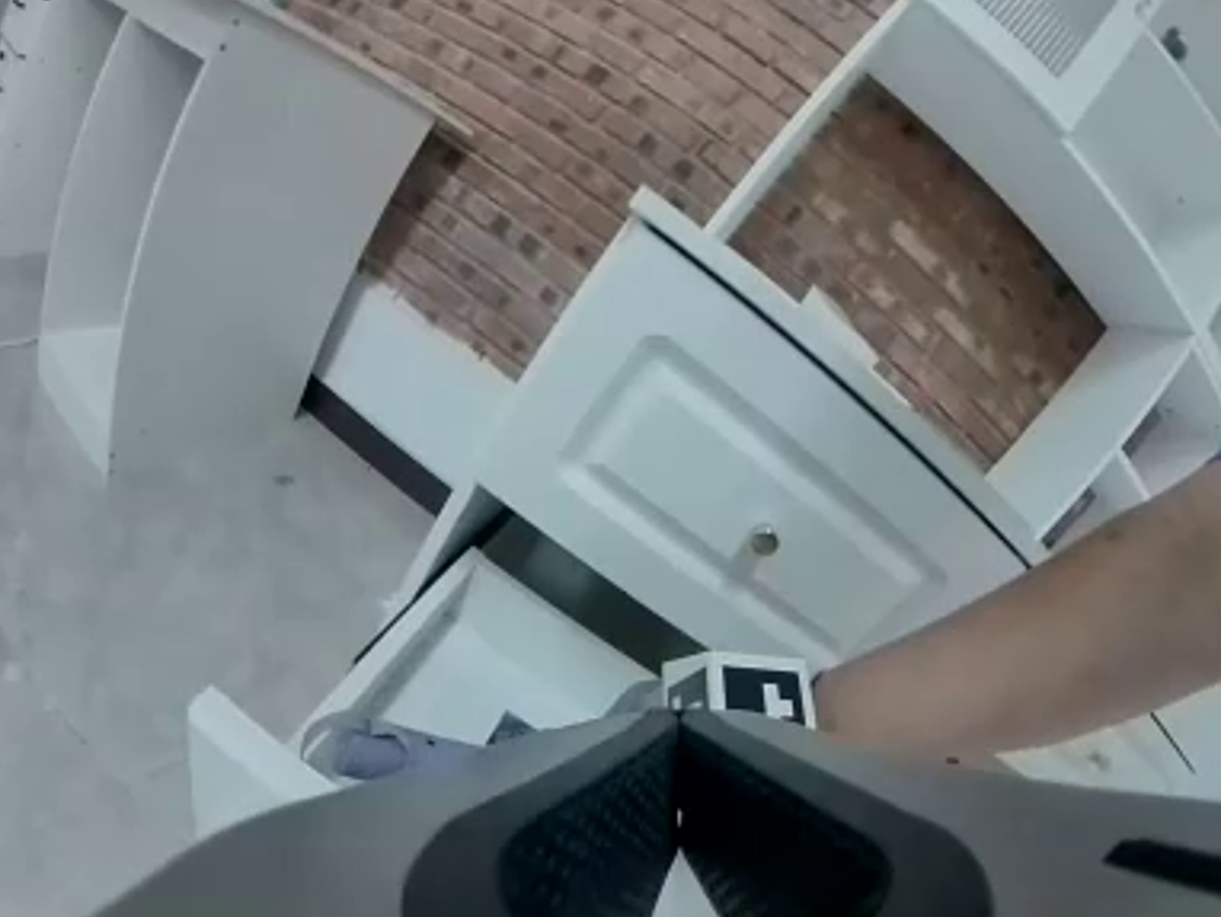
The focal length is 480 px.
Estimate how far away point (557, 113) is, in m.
0.816
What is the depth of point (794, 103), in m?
0.782
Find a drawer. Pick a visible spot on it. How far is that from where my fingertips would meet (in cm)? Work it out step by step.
Where the fingertips would meet: at (711, 706), depth ~ 11.0 cm
Drawer: at (672, 439), depth ~ 32.6 cm
Ahead = object depth - fingertip depth = 32.6 - 11.0 = 21.6 cm
Right of the fingertips ~ -1.2 cm
Down from the fingertips ~ -8.4 cm
Straight-line distance = sqrt(ahead**2 + right**2 + down**2) = sqrt(21.6**2 + (-1.2)**2 + (-8.4)**2) = 23.2 cm
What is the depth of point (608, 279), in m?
0.288
